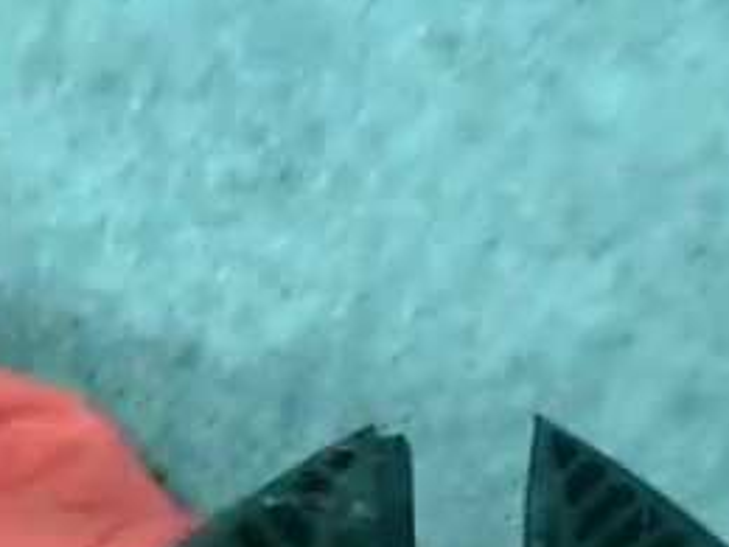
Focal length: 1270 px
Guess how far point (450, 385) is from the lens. Approximately 185 millimeters
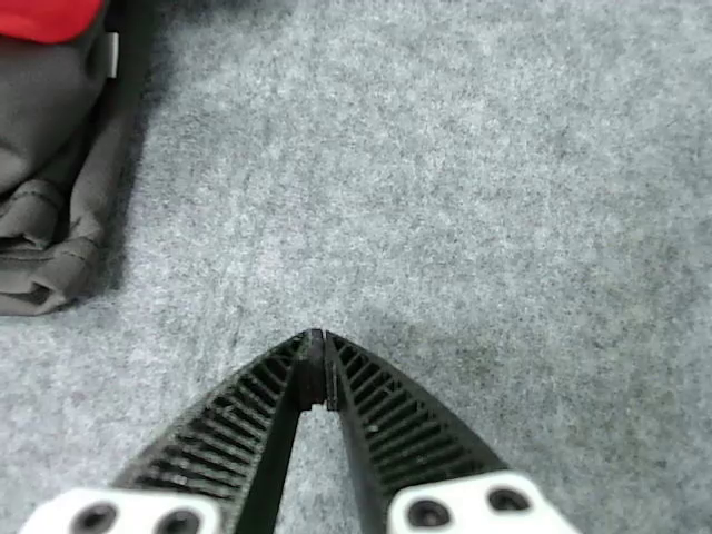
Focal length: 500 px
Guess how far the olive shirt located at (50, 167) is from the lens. Approximately 151 millimeters
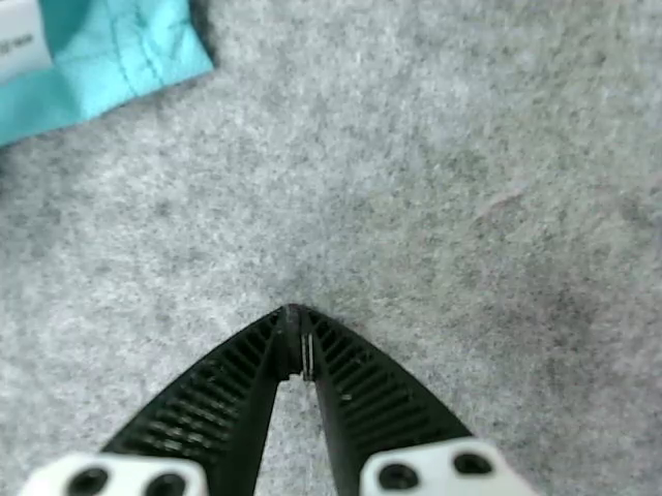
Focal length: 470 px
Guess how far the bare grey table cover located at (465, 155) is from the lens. Approximately 115 millimeters
